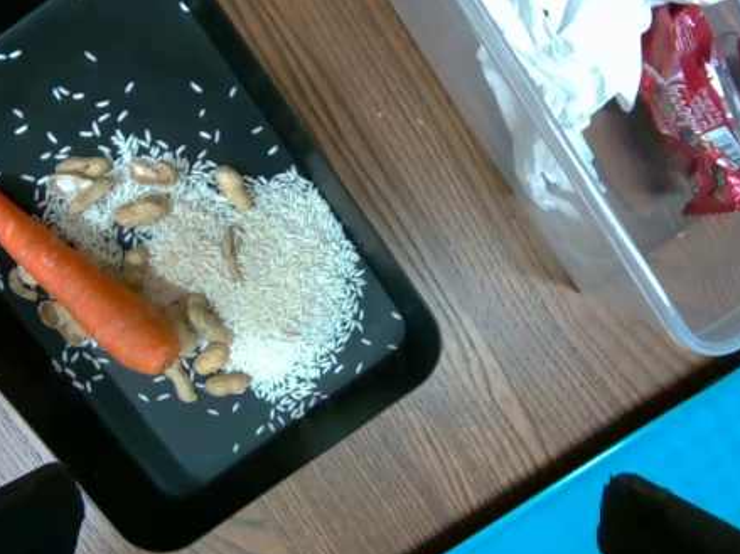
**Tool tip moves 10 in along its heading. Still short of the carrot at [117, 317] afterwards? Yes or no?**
No.

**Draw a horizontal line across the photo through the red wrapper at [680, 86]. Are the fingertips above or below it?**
Below.

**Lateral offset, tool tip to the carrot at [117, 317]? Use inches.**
left: 4.3

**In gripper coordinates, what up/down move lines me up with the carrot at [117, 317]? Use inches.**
down: 2.0

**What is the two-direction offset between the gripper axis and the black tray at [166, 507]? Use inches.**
left: 3.9 and down: 6.5

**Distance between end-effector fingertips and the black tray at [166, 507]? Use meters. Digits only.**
0.243

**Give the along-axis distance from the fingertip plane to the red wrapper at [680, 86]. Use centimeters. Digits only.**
20.2

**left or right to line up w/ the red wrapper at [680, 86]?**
right

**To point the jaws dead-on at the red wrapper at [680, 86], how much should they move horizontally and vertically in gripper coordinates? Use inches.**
right: 6.2 and up: 2.0

